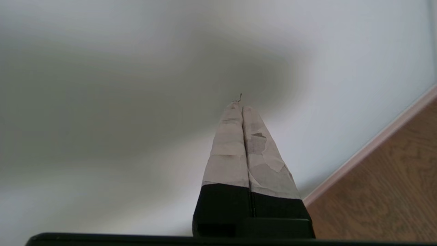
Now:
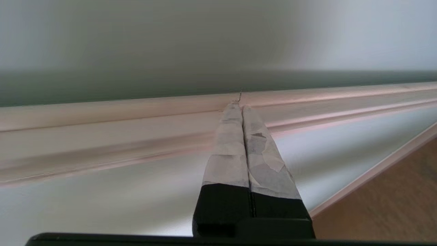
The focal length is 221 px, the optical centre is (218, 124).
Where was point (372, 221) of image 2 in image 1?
out of view
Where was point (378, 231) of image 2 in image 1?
out of view
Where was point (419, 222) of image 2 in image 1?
out of view
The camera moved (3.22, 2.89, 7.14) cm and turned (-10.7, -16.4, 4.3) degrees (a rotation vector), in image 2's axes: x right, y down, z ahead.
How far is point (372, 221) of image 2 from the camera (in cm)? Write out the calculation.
Match in image 1: out of view, so can't triangulate
Estimated depth: about 60.7 cm
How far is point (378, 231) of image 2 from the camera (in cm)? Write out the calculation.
Match in image 1: out of view, so can't triangulate
Estimated depth: about 59.7 cm
